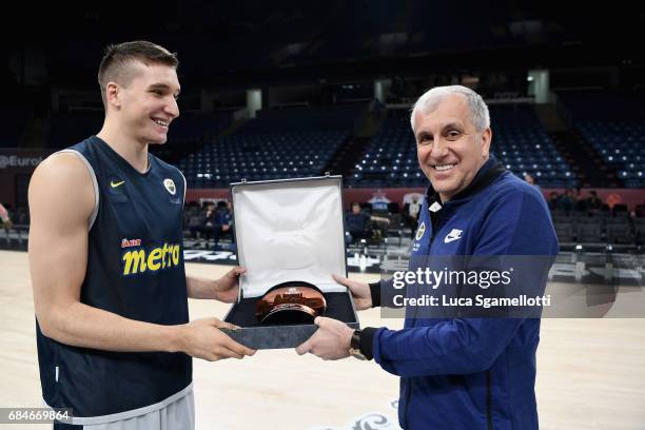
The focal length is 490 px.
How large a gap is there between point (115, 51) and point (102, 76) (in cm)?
9

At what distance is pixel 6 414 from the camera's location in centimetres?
313

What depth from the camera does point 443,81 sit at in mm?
23000

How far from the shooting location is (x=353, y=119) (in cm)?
2048

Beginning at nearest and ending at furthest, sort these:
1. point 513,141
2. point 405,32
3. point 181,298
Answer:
point 181,298
point 513,141
point 405,32

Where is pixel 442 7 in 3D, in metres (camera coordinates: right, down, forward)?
(5.16, -8.94, 21.02)

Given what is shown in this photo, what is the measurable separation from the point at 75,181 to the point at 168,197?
37 centimetres

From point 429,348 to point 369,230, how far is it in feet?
28.3

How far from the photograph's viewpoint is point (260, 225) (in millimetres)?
2369

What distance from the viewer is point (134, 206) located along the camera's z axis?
1.52 meters

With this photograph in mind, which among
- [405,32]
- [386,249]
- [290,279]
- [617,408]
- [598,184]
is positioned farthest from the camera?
[405,32]

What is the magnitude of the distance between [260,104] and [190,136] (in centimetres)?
498

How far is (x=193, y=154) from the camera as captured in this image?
19.8 m

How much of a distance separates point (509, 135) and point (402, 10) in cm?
899

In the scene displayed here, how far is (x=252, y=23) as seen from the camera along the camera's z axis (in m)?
23.7

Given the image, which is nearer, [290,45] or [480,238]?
[480,238]

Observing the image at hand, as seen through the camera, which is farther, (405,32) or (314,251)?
(405,32)

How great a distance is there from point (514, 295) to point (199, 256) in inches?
366

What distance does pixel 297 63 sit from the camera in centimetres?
2211

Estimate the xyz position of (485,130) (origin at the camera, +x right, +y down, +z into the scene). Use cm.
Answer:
(48, -25, 145)

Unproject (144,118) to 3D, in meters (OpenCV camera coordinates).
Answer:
(-0.55, -0.30, 1.51)

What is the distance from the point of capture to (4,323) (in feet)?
17.0

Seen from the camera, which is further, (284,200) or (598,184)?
(598,184)
